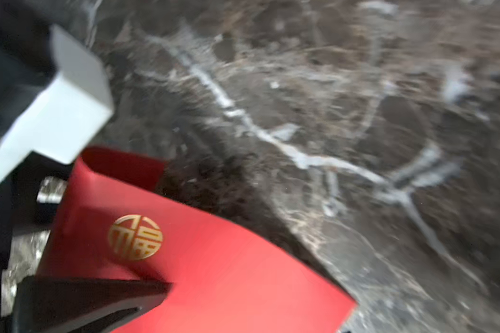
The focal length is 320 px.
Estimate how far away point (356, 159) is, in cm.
15.3
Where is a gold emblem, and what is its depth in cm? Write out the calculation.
Location: (134, 238)
Endpoints: (110, 247), (159, 227)
Size in pixels = sqrt((159 - 110)^2 + (247 - 227)^2) = 53 px
Actual size ≈ 2.5 cm
Distance from the camera = focal length * actual size / size in pixels = 320 * 2.5 / 53 = 15.1 cm
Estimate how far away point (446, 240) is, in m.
0.135
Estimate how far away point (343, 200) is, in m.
0.155
